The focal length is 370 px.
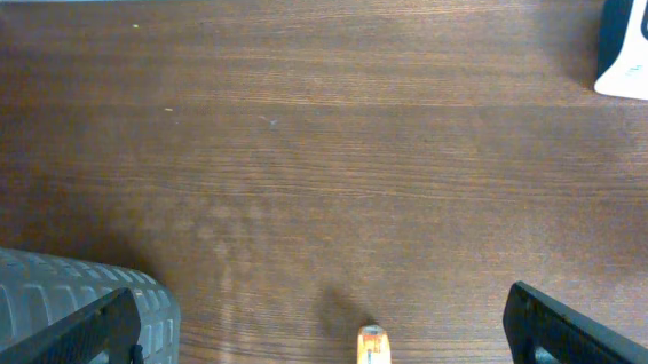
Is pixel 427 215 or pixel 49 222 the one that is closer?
pixel 427 215

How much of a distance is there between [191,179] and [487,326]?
13.35 inches

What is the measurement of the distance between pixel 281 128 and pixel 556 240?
30.8 centimetres

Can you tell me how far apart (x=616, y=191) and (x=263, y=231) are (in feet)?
1.191

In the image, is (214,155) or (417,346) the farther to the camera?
(214,155)

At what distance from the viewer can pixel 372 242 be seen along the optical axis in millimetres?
382

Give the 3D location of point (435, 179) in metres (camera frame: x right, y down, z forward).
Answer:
(0.117, -0.003, 0.391)

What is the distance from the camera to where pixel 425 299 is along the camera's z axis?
36.6cm

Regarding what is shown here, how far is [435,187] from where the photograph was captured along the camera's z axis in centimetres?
38.9

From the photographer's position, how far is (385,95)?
0.416 meters

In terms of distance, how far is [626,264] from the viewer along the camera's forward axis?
358 mm

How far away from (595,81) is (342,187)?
0.949 feet

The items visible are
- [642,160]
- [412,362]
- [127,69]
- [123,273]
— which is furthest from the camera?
[127,69]

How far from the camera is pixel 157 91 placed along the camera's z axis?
0.441 meters

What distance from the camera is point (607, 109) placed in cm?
39.3

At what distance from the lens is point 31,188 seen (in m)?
0.426

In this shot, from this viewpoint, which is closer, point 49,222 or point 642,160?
point 642,160

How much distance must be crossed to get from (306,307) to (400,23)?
33.6 cm

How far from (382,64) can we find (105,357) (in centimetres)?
40.1

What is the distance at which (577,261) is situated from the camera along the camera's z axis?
14.25 inches

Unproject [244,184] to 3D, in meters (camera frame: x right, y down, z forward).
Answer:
(-0.087, 0.003, 0.406)

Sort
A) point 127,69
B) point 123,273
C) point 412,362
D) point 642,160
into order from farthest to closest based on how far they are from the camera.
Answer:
point 127,69
point 642,160
point 412,362
point 123,273

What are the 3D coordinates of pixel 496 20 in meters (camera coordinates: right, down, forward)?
(0.200, -0.188, 0.426)
